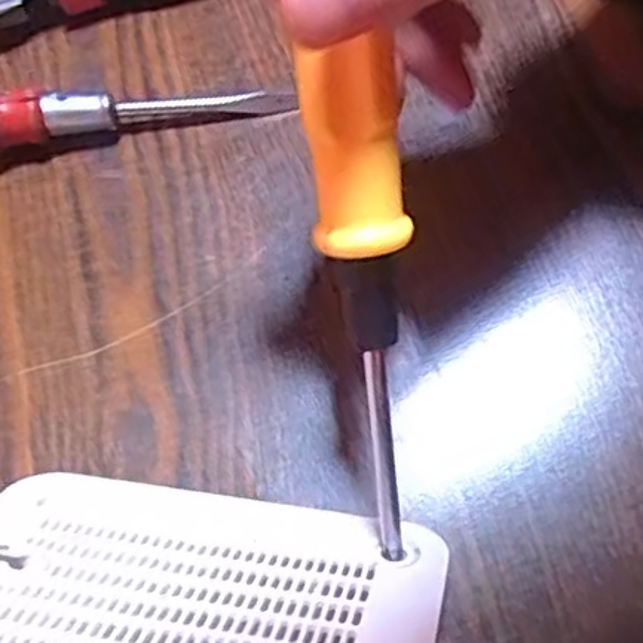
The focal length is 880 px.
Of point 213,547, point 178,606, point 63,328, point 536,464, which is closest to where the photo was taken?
point 178,606

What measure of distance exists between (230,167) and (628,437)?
14.7cm

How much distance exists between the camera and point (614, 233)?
0.26 meters

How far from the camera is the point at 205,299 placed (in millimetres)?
266

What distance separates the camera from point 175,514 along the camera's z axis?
228 mm

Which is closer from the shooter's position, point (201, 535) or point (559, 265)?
point (201, 535)

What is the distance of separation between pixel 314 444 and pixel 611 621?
0.298 feet

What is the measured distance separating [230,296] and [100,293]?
0.130ft

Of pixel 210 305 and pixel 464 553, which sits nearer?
pixel 464 553

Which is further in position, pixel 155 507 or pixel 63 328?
pixel 63 328

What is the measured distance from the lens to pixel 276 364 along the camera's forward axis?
25.5 cm

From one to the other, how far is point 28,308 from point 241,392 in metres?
0.07

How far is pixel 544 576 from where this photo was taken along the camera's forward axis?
0.741 ft

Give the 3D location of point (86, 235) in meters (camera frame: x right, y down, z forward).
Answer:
(-0.072, -0.026, 0.277)

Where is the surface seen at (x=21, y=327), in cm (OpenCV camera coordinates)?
(-8.9, 0.2, 26.7)

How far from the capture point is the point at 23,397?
257mm

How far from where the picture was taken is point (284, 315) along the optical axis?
0.862 feet

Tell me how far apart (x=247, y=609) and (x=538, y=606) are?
0.259ft

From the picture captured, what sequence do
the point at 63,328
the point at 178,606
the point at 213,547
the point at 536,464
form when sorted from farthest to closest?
the point at 63,328 > the point at 536,464 > the point at 213,547 > the point at 178,606

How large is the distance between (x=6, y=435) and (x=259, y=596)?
9.8cm

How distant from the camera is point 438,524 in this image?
233 millimetres

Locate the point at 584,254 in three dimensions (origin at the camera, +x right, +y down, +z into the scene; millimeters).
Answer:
(80, -20, 263)

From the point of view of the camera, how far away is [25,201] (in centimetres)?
28.4
